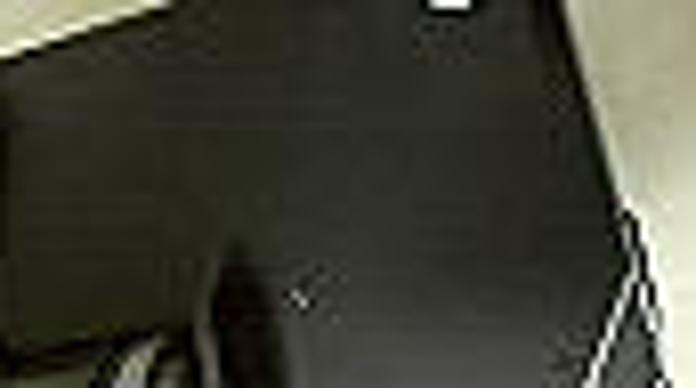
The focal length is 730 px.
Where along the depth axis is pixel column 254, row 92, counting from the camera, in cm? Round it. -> 44 centimetres
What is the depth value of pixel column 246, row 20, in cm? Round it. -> 45 centimetres
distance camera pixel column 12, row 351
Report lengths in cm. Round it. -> 48 centimetres
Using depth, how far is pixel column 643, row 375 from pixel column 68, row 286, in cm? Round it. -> 37 centimetres
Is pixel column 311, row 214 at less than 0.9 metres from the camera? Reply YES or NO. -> YES
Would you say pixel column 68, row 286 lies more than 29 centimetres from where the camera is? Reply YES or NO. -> YES
